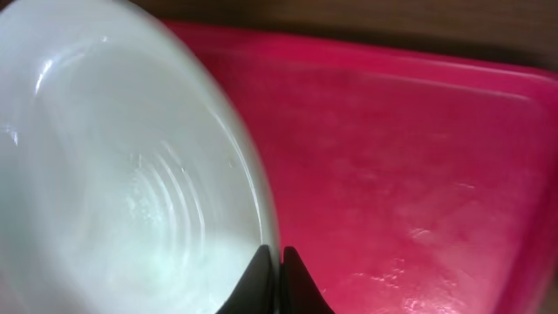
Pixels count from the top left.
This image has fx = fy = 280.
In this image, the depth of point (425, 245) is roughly 22 centimetres.
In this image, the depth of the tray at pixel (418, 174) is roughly 21 centimetres.
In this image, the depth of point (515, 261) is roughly 20 centimetres.
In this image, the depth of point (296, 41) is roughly 22 centimetres.
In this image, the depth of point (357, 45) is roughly 21 centimetres.
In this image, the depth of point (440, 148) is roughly 21 centimetres.
